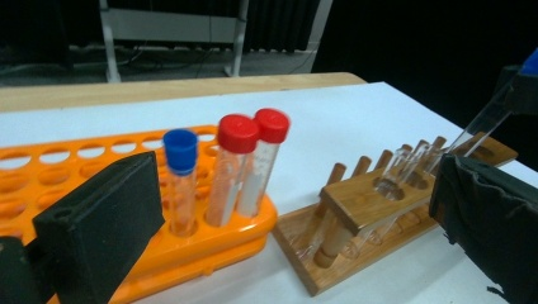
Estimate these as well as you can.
### The orange rack at (46,169) lands on which side, right or left, if the image is flipped top-to-bottom?
left

### If the camera wanted to lean toward the orange rack at (46,169), which way would it lean, left or right?
left

### Which way must the camera pan, right or left, for the blue cap at (180,138) to leave the frame without ever passing the middle?
right

### Hauling the blue cap at (180,138) over to the red cap at (272,119), which side of the blue cap at (180,138) is the leading side, right or left?
right

